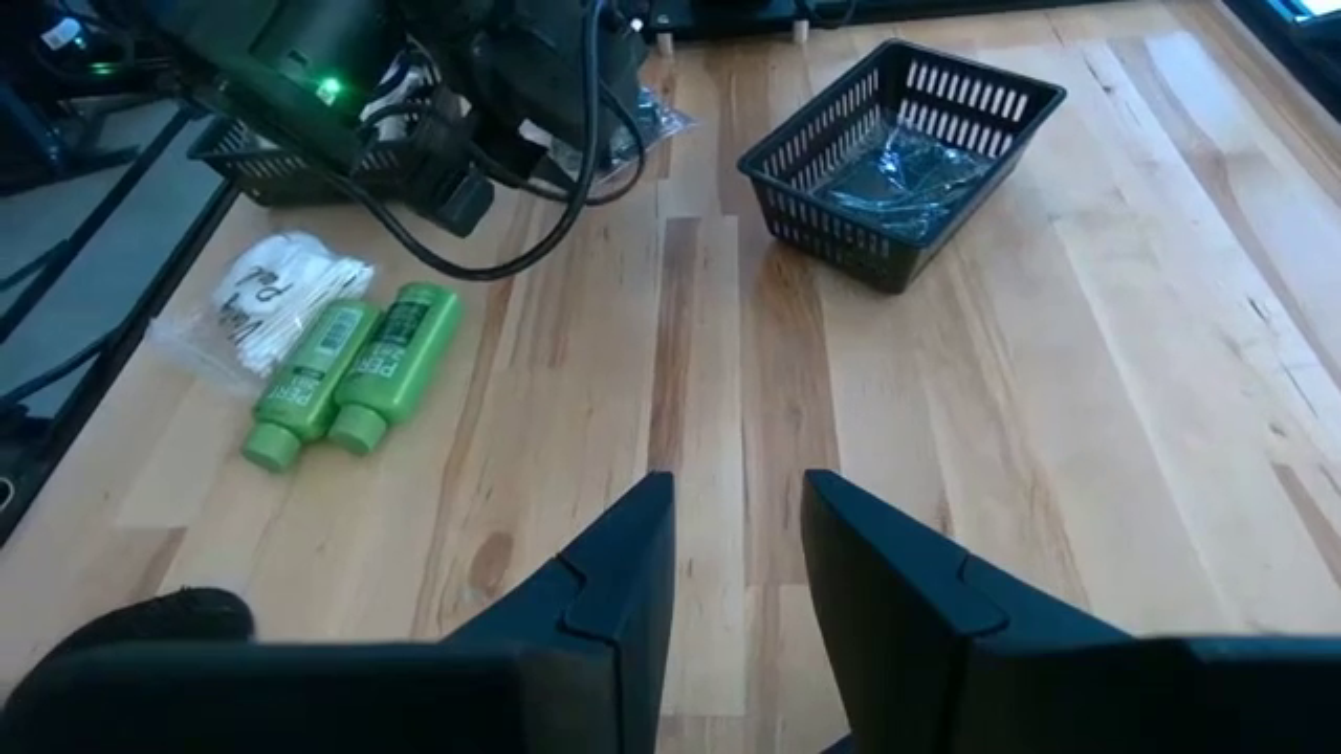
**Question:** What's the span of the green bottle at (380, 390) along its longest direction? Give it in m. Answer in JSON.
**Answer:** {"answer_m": 0.097}

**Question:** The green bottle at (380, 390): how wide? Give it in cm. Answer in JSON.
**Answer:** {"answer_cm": 3.9}

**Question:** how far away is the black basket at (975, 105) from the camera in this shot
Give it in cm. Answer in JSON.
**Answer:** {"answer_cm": 39.9}

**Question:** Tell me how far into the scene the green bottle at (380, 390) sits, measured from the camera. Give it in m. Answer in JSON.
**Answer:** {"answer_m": 0.330}

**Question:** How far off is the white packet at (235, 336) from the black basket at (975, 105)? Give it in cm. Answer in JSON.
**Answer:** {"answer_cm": 44.4}

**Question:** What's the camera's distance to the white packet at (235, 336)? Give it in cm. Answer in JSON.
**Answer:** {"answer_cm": 37.5}

